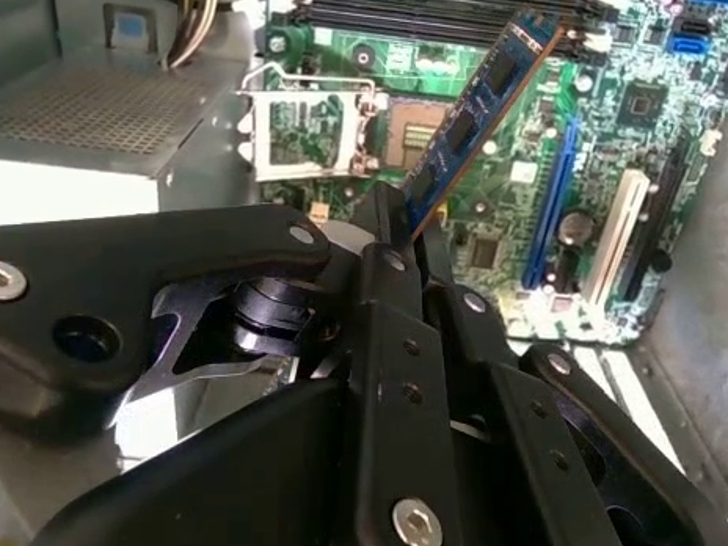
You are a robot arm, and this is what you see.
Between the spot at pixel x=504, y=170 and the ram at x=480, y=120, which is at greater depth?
spot at pixel x=504, y=170
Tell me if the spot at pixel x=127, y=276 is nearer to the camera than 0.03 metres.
No.
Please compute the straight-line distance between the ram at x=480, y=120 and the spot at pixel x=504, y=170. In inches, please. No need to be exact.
8
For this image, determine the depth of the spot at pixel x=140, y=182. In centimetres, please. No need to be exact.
19
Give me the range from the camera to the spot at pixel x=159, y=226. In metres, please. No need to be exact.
0.09
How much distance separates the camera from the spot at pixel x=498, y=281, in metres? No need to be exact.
0.38
